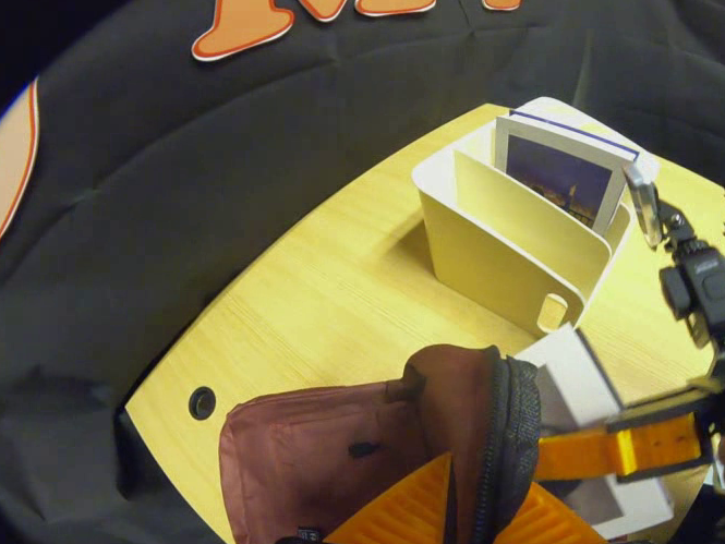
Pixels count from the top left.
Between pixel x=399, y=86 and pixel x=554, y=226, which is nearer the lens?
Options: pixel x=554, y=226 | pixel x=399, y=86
pixel x=554, y=226
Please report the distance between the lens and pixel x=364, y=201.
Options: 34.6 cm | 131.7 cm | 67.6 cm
67.6 cm
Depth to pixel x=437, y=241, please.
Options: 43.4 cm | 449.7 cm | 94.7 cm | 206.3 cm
43.4 cm
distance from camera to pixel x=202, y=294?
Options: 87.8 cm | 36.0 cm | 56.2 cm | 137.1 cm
56.2 cm
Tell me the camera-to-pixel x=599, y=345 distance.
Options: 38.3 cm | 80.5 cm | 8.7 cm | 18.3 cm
38.3 cm
